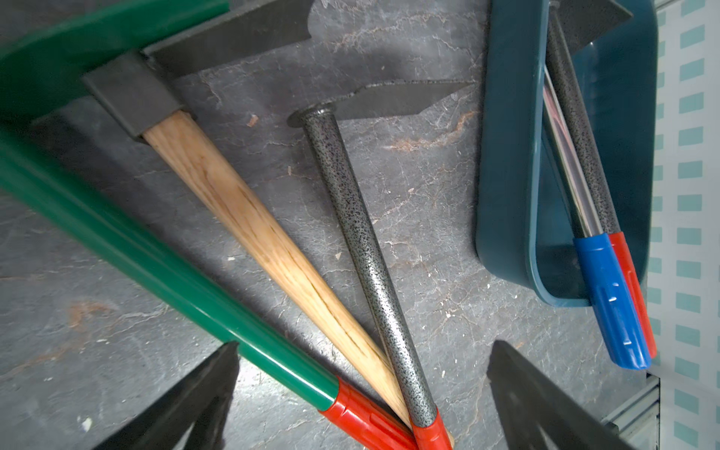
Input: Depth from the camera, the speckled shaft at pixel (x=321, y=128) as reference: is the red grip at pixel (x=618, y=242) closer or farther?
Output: farther
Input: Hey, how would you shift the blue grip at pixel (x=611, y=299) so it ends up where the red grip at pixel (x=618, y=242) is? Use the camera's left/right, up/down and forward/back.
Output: 2.2 cm right, 4.6 cm up, 1.5 cm forward
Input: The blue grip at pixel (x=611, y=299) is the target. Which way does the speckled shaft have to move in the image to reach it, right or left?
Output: right
